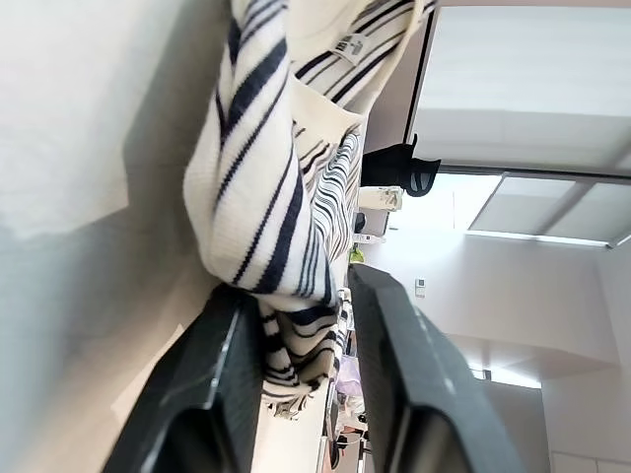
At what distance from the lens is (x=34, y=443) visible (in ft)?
0.200

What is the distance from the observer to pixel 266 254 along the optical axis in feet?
0.209

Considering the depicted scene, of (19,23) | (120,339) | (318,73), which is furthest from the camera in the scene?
(318,73)

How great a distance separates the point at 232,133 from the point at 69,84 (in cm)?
3.4

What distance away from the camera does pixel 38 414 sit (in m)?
0.062

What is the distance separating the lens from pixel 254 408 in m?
0.073

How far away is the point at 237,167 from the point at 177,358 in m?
0.040

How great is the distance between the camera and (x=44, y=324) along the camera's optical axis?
0.199ft

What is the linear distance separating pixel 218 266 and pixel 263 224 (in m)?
0.014

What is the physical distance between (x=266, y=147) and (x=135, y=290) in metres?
0.049

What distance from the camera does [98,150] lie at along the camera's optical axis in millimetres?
65

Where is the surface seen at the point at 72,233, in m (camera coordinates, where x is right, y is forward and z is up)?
(-0.051, 0.063, 0.005)

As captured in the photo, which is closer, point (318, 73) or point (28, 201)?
point (28, 201)

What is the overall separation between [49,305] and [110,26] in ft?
0.201

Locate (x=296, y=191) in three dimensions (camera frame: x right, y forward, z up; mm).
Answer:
(-4, 67, 14)

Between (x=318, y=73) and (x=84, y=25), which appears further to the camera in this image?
(x=318, y=73)

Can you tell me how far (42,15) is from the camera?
5.3 cm

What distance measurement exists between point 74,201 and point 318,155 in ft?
0.315

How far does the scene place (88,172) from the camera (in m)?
0.064

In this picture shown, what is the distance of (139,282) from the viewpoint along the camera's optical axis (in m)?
0.076

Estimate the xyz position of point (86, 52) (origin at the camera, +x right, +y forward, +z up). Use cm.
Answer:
(-4.7, 6.1, 4.2)

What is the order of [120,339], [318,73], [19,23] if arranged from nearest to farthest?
[19,23] < [120,339] < [318,73]

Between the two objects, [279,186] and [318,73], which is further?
[318,73]
